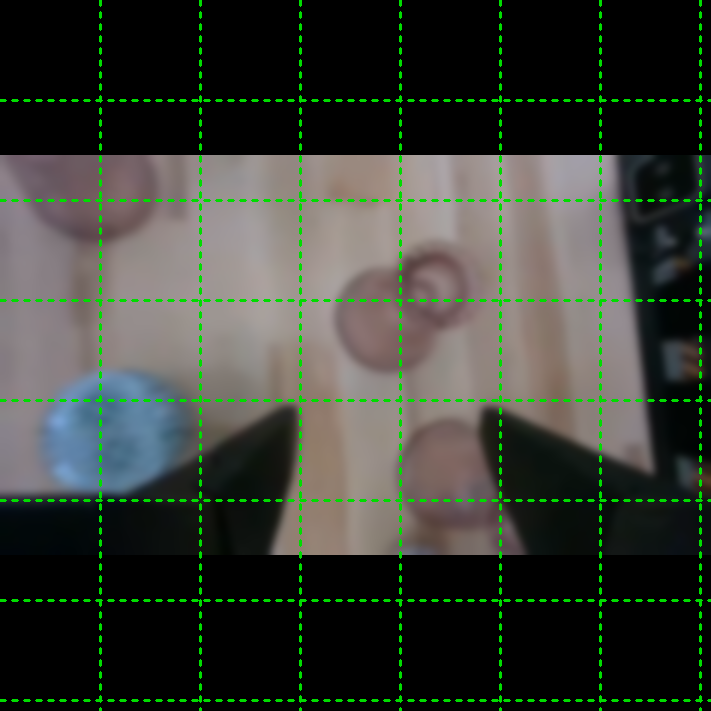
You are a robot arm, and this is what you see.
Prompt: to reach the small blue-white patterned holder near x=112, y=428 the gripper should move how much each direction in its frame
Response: left by 12.9 centimetres, then down by 3.6 centimetres, then forward by 5.4 centimetres

